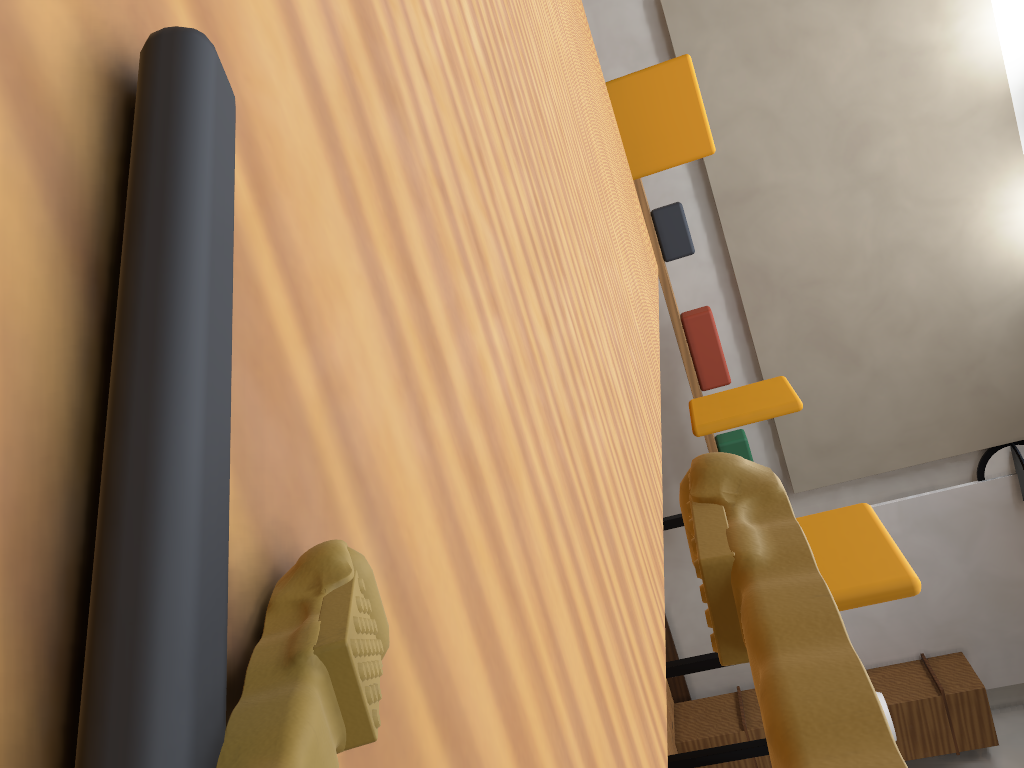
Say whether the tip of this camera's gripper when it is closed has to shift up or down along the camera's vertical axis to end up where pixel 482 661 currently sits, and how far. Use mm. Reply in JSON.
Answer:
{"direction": "down", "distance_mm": 50}

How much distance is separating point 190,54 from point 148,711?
0.366ft

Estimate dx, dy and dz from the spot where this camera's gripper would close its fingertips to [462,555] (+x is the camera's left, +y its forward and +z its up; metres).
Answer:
(0.019, 0.106, -0.019)

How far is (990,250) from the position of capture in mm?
5116

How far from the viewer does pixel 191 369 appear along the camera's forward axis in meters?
0.127

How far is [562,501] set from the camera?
44.8cm

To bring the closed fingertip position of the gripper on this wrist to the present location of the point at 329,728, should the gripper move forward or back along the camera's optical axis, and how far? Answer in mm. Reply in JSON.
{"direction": "back", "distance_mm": 40}

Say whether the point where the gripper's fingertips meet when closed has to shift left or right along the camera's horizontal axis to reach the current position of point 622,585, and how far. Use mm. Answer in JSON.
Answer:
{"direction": "right", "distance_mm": 67}

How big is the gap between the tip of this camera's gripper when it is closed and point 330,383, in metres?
0.075

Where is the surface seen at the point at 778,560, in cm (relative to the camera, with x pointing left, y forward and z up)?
(-3.9, 12.9, -2.6)

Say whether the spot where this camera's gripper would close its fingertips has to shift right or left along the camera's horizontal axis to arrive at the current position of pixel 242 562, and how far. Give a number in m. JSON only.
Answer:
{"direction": "left", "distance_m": 0.052}

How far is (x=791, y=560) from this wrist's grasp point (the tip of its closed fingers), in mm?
57

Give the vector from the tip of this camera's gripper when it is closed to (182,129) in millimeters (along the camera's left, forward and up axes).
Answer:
(59, -23, 77)

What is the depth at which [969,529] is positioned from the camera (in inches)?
215.86

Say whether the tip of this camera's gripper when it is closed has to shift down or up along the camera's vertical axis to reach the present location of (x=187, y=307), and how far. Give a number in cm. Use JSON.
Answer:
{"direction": "up", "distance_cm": 4.6}

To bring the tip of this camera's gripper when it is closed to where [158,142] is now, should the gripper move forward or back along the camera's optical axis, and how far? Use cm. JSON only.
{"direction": "back", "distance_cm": 2.5}

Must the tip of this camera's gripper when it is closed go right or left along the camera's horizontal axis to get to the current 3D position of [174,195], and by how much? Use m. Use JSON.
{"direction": "left", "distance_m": 0.058}

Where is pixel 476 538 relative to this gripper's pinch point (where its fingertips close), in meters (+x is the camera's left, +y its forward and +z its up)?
(0.016, 0.124, -0.017)
